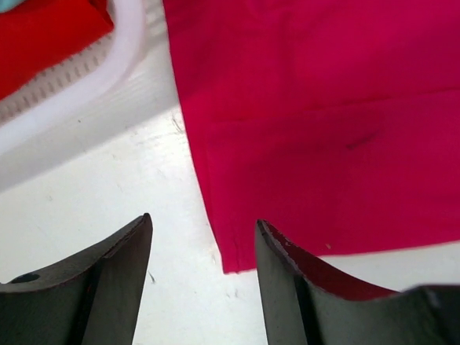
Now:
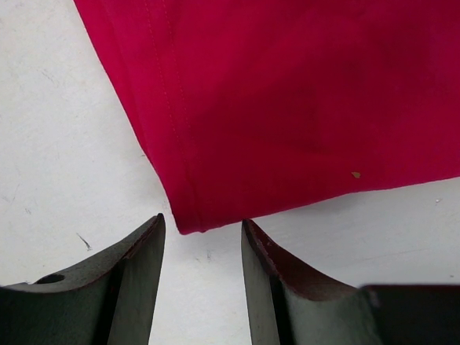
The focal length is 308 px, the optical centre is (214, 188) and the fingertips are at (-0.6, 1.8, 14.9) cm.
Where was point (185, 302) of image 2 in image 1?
[214, 329]
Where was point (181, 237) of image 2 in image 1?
[223, 277]
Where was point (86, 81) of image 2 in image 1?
[182, 178]
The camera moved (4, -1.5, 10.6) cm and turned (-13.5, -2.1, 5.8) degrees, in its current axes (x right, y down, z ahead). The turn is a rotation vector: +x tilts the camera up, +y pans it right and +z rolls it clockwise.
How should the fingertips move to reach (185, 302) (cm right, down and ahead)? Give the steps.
In image 1: (214, 329)
Lens distortion: small
Corrected for the turn = (214, 329) rotated by (13.5, 2.1, -5.8) degrees = (235, 247)
Disparity in y = 247 - 302 = -55 px
Pixels from centre = 247 - 188 = 59 px
Depth = (focal length * move down - pixels from centre * move ahead) / disparity = (308 * (-1.5) - 59 * 10.6) / (-55) = (-462 - 625.4) / (-55) = -1087.4 / (-55) = 19.8 cm
Right of the camera = (x - centre x) * depth / focal length = (185 - 214) * 19.8 / 308 = -1.9 cm
Down from the camera = (y - centre y) * depth / focal length = (302 - 188) * 19.8 / 308 = 7.3 cm
From the fingertips = (right, down, depth) - fingertips = (-1.9, 7.3, 19.8) - (-0.6, 1.8, 14.9) = (-1.3, 5.5, 4.9) cm
Between the fingers? no
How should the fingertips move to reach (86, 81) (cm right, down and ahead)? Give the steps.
In image 1: (182, 178)
Lens distortion: small
Corrected for the turn = (182, 178) rotated by (13.5, 2.1, -5.8) degrees = (188, 107)
Disparity in x = 188 - 86 = 102 px
Pixels from centre = 188 - 214 = -26 px
Depth = (focal length * move right - pixels from centre * move ahead) / disparity = (308 * 4 - (-26) * 10.6) / 102 = (1232 - (-275.6)) / 102 = 1507.6 / 102 = 14.8 cm
Right of the camera = (x - centre x) * depth / focal length = (86 - 214) * 14.8 / 308 = -6.2 cm
Down from the camera = (y - centre y) * depth / focal length = (81 - 188) * 14.8 / 308 = -5.1 cm
From the fingertips = (right, down, depth) - fingertips = (-6.2, -5.1, 14.8) - (-0.6, 1.8, 14.9) = (-5.6, -6.9, -0.1) cm
Between the fingers? no
